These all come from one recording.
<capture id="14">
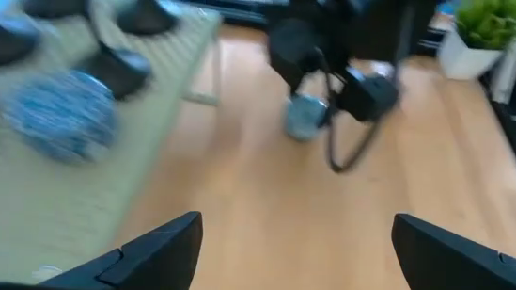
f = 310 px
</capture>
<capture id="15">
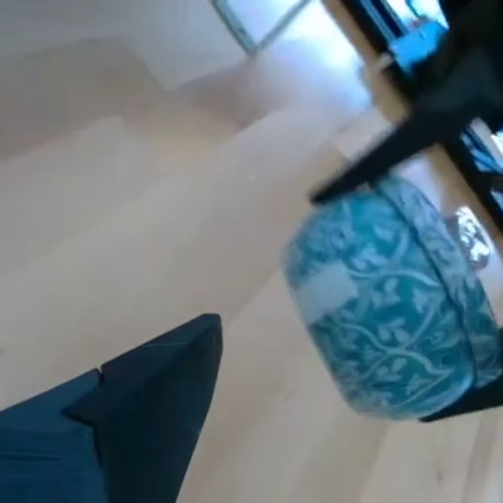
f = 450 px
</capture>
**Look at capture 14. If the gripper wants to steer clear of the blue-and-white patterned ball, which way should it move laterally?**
Right

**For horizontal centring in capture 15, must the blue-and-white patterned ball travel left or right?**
Left

